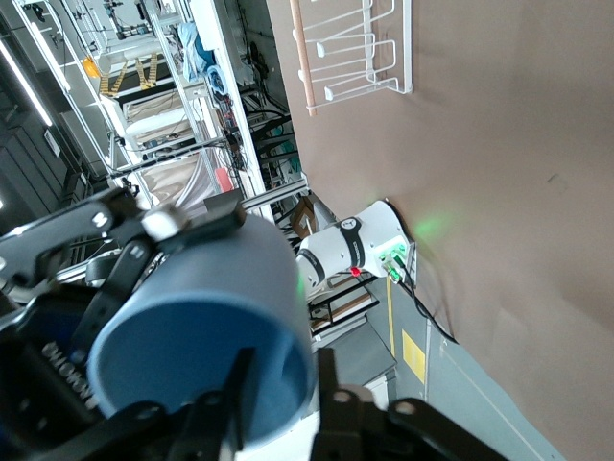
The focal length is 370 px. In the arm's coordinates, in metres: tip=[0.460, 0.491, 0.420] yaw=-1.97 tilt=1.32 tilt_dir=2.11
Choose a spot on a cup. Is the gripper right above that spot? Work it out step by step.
Cup: pixel (191, 336)
Going straight down, the gripper lands at: (284, 367)
Gap right in the image: about -0.037 m
Gap up in the image: about -0.017 m (measured parallel to the ground, though from here the point appears above the landing spot)
Image right, in the arm's axes = (cos(yaw), sin(yaw)) = (cos(-1.97), sin(-1.97)) = (-0.389, -0.921)
Image up, in the arm's axes = (-sin(yaw), cos(yaw)) = (0.921, -0.389)
Move = gap right * image right + gap up * image up = -0.037 * (-0.389, -0.921) + (-0.017) * (0.921, -0.389) = (-0.001, 0.041) m
Target = tip + move = (0.460, 0.491) + (-0.001, 0.041) = (0.459, 0.532) m
Length of the move = sqrt((-0.001)^2 + 0.041^2) = 0.041 m
Lined up (within 0.02 m)? 0.041 >= 0.02, so no
